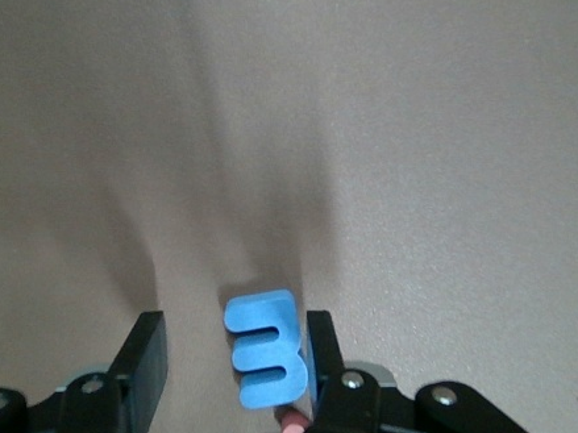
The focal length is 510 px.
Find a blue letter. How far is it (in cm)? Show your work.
Location: (269, 349)
Edge pixels: (256, 294), (277, 404)
Size in the image = √((277 - 256)² + (404 - 294)²) = 112 px
Real size ≈ 3.8 cm
Depth = focal length · real size / size in the image = 510 · 3.8 / 112 = 17.3 cm
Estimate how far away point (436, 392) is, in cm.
10.7
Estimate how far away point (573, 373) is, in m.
0.179
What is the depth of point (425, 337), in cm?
17.7
